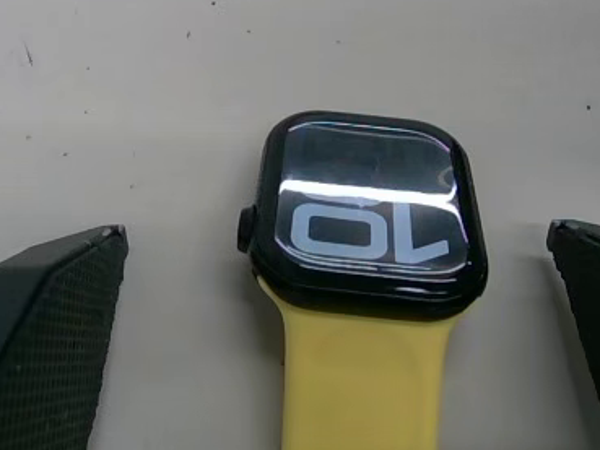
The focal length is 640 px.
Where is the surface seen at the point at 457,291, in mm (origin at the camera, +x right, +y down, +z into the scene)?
(22, 9, 91)

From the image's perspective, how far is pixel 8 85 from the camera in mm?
121

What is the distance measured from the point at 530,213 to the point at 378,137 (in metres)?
0.031

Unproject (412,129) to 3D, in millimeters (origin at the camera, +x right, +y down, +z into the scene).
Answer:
(19, -17, 111)

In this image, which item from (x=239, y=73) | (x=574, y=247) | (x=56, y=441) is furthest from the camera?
(x=239, y=73)

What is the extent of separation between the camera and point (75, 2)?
0.133 metres

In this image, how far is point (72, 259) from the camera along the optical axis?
8.2 centimetres

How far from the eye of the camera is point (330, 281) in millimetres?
90

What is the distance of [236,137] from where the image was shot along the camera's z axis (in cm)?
11.8

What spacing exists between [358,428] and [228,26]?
0.085 m

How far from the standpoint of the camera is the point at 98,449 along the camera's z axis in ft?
0.296

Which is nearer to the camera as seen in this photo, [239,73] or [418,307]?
[418,307]

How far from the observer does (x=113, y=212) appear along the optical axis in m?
0.109

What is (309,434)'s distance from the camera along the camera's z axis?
87mm

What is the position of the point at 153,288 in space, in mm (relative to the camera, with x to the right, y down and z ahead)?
(-24, 10, 103)

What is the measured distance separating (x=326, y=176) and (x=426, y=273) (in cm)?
2.2

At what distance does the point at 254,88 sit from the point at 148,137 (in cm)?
2.3

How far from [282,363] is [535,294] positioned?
1.72 inches

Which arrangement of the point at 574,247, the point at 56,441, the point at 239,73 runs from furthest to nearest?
the point at 239,73 → the point at 574,247 → the point at 56,441

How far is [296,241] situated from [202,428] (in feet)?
0.098

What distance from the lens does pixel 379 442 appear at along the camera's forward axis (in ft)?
0.283

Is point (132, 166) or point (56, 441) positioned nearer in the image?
point (56, 441)

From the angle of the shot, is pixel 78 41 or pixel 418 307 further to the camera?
pixel 78 41
